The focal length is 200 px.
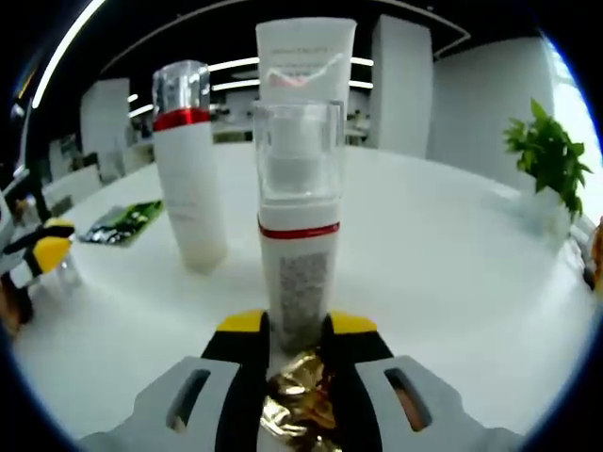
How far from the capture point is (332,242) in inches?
2.78

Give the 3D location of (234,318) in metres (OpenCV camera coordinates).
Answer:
(-0.033, 0.047, 0.090)

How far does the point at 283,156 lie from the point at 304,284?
0.048m

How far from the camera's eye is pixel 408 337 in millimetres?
104

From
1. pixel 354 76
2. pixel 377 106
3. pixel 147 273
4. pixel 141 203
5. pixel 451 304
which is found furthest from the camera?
pixel 354 76

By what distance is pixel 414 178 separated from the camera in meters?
0.438

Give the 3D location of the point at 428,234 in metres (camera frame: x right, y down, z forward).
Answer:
(0.162, 0.010, 0.214)

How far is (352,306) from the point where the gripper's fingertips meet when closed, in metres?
0.027

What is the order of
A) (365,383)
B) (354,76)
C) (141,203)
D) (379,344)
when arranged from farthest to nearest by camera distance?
(354,76) → (141,203) → (379,344) → (365,383)

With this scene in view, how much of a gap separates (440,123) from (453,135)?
0.458 m

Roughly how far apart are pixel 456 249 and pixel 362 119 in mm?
4950

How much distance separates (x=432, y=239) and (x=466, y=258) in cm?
5.1

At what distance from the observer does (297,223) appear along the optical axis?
6.4 centimetres

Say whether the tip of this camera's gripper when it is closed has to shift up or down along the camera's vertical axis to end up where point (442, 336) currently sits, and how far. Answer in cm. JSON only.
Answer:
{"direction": "down", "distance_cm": 2.3}

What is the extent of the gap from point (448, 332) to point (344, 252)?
4.70 inches

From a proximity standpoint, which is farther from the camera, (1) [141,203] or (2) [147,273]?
(1) [141,203]

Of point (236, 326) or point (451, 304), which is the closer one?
point (236, 326)

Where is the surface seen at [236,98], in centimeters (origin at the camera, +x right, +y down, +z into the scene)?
(-153.7, -316.1, 403.9)

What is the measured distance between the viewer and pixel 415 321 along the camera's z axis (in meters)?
0.114

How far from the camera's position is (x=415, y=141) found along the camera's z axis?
207.5 centimetres

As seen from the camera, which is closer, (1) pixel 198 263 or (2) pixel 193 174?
(2) pixel 193 174

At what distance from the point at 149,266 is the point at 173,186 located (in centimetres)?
9.5

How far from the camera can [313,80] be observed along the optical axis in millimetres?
84

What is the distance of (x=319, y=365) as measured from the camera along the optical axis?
90 millimetres

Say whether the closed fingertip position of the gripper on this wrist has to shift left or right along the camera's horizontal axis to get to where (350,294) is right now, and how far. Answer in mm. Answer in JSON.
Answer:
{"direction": "right", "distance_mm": 27}

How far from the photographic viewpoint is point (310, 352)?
0.100 metres

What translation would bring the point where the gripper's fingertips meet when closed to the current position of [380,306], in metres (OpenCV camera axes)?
(0.048, 0.003, 0.002)
